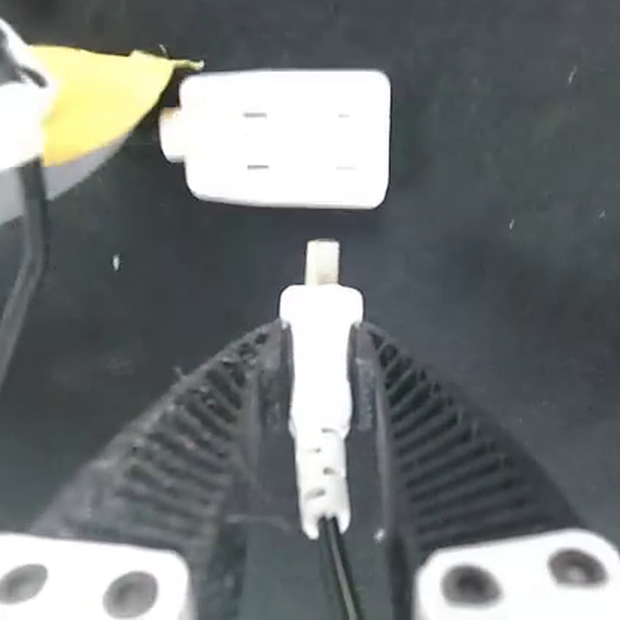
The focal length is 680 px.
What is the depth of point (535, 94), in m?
0.171
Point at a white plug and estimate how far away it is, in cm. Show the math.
Location: (322, 310)
Endpoints: (321, 240), (321, 517)
Size in pixels = 517 − 240 = 277 px
Real size ≈ 5.4 cm
Distance from the camera = focal length × real size ÷ size in pixels = 680 × 5.4 ÷ 277 = 13.3 cm
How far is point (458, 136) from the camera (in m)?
0.174
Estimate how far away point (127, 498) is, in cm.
8.5
